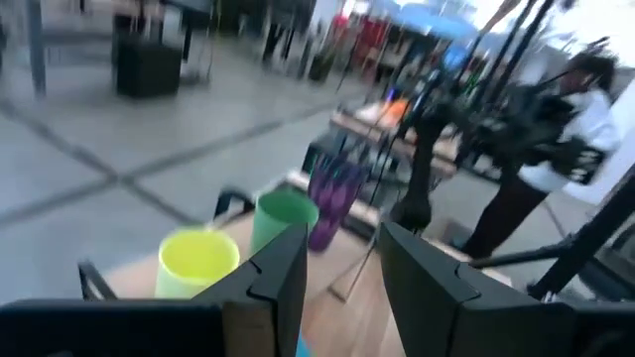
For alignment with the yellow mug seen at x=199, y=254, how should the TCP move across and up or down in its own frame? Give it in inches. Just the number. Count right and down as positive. -6.2, 6.4
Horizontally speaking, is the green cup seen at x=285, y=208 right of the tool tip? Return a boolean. false
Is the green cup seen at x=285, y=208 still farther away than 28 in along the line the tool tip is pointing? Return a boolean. false
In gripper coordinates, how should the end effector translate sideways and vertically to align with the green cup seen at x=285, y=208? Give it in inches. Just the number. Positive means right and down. -2.4, 5.5
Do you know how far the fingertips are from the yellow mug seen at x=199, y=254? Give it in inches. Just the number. 13.1
